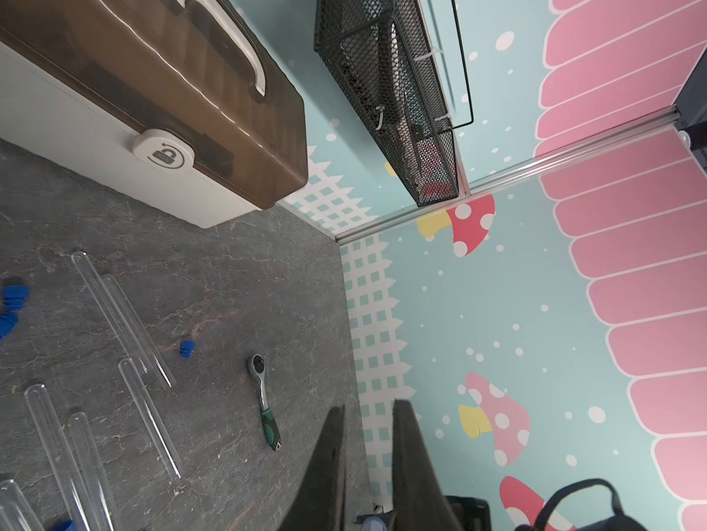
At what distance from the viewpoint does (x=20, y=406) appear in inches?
11.09

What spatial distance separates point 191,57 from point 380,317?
2.481ft

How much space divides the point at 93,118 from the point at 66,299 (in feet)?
0.58

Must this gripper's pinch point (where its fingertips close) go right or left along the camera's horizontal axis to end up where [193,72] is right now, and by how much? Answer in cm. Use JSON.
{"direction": "left", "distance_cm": 15.4}

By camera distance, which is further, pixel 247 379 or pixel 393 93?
pixel 247 379

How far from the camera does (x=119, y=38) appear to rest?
0.23m

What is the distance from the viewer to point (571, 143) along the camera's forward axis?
0.76 meters

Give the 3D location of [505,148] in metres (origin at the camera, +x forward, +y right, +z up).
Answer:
(0.745, 0.395, 0.282)

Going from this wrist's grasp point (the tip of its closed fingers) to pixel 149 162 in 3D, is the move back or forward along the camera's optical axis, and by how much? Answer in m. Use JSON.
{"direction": "forward", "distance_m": 0.232}

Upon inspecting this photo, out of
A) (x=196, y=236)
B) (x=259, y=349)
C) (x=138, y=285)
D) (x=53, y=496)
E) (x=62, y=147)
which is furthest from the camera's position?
(x=259, y=349)

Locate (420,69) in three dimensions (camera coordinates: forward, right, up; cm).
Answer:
(44.8, 10.5, 28.4)

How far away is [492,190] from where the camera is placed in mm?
853

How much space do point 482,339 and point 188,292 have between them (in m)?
0.68

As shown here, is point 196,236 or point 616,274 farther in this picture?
point 616,274

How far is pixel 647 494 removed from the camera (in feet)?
1.87

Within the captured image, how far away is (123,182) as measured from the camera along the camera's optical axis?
0.38 meters

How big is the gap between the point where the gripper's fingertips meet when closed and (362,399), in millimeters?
847

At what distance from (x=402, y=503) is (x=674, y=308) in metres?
0.88

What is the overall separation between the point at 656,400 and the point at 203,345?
34.44 inches

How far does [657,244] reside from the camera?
65.1 centimetres

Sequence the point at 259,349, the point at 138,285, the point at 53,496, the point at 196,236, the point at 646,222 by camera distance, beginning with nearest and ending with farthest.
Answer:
the point at 53,496
the point at 138,285
the point at 196,236
the point at 259,349
the point at 646,222

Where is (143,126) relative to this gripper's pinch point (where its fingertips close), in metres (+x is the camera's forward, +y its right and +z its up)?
(0.205, -0.213, 0.177)

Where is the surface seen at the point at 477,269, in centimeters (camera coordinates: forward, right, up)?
(82.1, 34.9, -0.9)

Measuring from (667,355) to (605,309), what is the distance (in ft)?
0.43

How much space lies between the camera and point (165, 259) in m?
0.44

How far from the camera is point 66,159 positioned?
342 millimetres

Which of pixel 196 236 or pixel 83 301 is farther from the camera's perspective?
pixel 196 236
